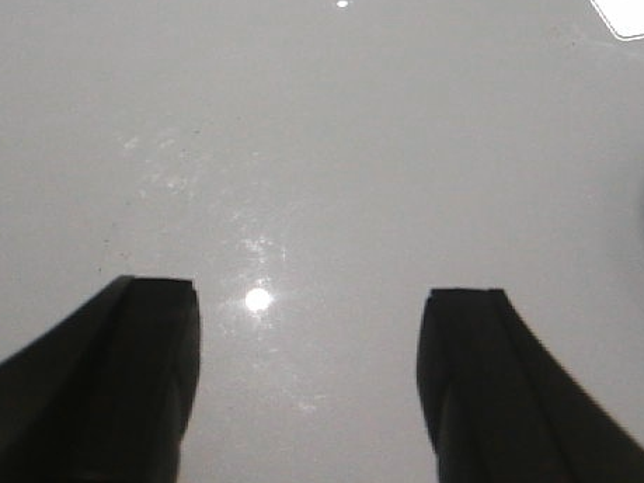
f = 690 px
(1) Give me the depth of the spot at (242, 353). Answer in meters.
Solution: 0.373 meters.
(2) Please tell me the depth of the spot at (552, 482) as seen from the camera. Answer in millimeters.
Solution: 76 millimeters.
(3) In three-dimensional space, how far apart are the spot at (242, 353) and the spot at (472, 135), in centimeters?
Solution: 20.5 centimeters.
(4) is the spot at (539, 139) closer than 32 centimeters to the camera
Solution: No.
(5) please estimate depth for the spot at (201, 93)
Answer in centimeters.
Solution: 49.4 centimeters.
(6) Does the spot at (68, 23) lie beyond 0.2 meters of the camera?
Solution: Yes.
